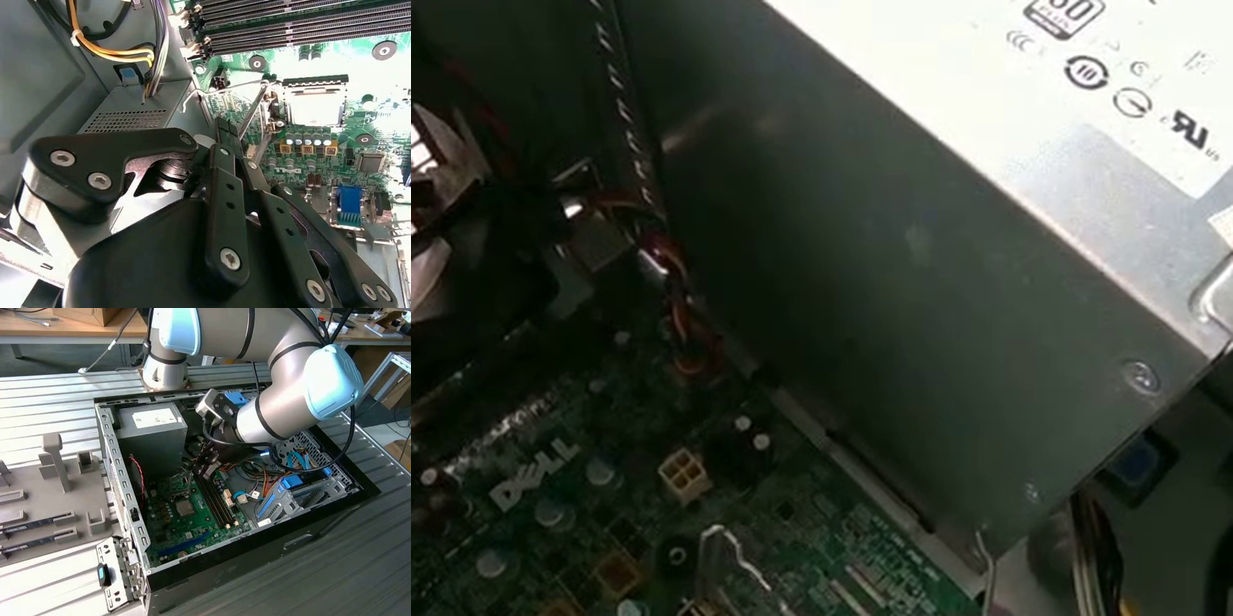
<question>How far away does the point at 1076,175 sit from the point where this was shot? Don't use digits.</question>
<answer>one hundred thirteen millimetres</answer>
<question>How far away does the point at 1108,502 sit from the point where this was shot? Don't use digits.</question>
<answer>two hundred forty-two millimetres</answer>
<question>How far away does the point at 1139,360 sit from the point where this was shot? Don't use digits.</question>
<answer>one hundred twelve millimetres</answer>
